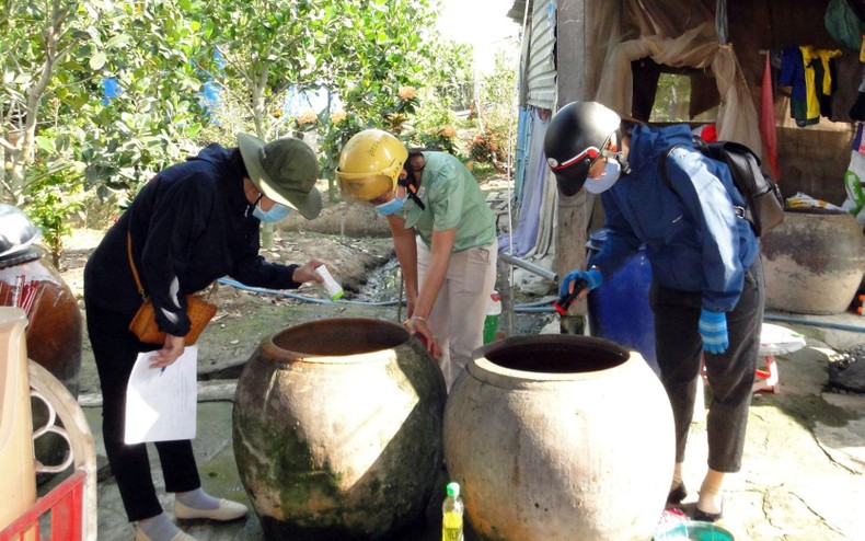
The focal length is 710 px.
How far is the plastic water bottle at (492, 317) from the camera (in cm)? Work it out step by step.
Opposite edges: (497, 291), (487, 343)
True size: about 36.4 cm
Size in pixels = sqrt((497 - 487)^2 + (343 - 291)^2) = 53 px
Distance from the camera = focal length * true size / size in pixels = 710 * 36.4 / 53 = 487.6 cm
